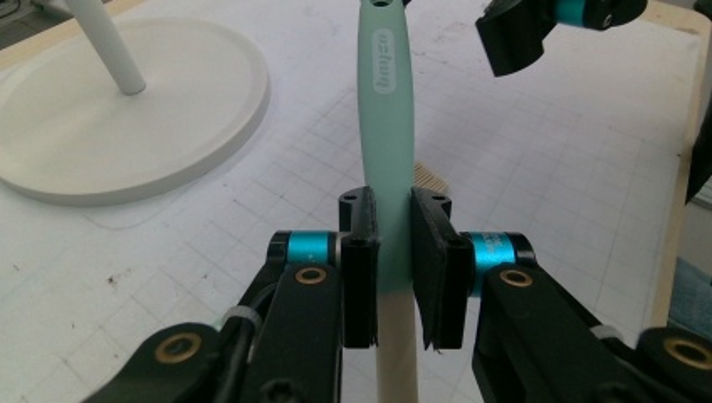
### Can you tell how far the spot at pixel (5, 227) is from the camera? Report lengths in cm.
22.2

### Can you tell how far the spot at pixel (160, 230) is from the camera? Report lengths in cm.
22.2

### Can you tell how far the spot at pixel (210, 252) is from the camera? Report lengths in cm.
21.5

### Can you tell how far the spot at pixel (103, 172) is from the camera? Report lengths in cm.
23.5

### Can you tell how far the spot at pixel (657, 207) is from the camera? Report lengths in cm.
23.9

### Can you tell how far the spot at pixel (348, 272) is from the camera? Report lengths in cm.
7.2

